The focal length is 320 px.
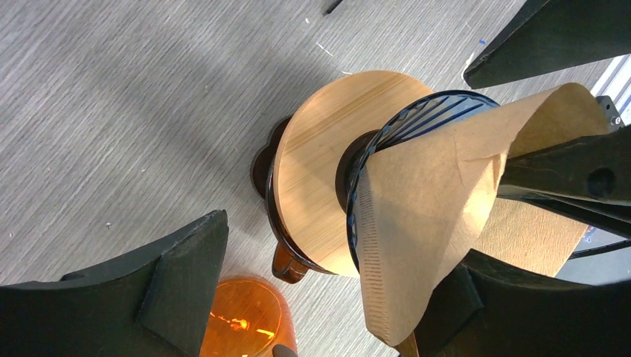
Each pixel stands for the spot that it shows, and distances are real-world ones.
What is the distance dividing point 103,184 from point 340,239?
16.6 centimetres

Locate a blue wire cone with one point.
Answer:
(417, 120)

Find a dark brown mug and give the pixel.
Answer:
(286, 260)

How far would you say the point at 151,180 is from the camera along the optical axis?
0.229 meters

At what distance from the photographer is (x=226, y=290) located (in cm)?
25.8

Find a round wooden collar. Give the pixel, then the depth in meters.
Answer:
(320,171), 0.171 meters

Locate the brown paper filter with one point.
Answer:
(440,216)

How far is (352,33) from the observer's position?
0.263m

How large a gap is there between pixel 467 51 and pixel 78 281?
0.341 meters

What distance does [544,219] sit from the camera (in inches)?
5.67

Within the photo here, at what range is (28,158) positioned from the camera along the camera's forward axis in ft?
0.660

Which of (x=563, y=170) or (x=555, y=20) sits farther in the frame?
(x=555, y=20)

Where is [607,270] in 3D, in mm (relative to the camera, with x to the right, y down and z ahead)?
(413, 127, 450)

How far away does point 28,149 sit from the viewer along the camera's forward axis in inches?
7.89

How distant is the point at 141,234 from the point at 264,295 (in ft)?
0.353

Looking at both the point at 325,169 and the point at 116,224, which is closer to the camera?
the point at 325,169

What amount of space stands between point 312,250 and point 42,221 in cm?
18.2

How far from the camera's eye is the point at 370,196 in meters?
0.119

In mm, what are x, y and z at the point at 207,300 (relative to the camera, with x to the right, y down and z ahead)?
(-41, 46, 122)

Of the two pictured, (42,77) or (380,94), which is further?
(42,77)

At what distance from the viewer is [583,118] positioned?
0.335ft
